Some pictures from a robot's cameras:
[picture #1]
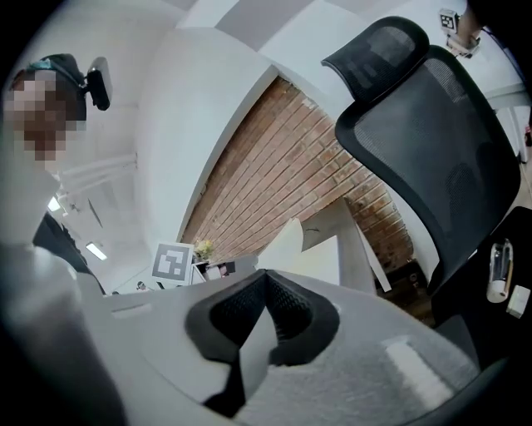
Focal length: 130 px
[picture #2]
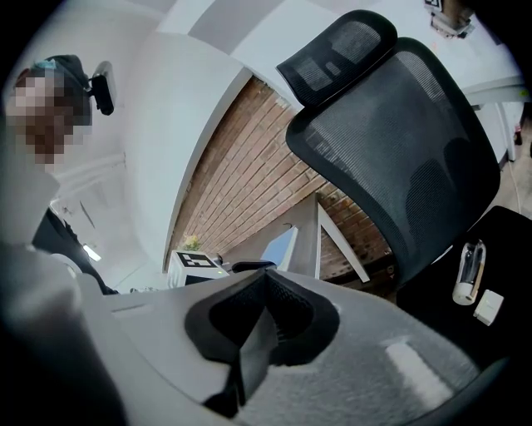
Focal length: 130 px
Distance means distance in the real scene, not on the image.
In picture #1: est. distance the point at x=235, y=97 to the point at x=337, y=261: 77.7 centimeters
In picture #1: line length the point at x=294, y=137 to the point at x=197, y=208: 105.8 centimeters
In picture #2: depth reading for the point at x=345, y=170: 23.2 centimeters
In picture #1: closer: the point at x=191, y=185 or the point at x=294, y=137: The point at x=294, y=137
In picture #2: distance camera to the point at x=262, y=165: 69.3 centimeters
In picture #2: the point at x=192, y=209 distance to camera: 114.6 centimeters
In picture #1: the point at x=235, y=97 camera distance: 48.3 centimeters
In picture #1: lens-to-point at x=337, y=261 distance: 27.1 centimeters
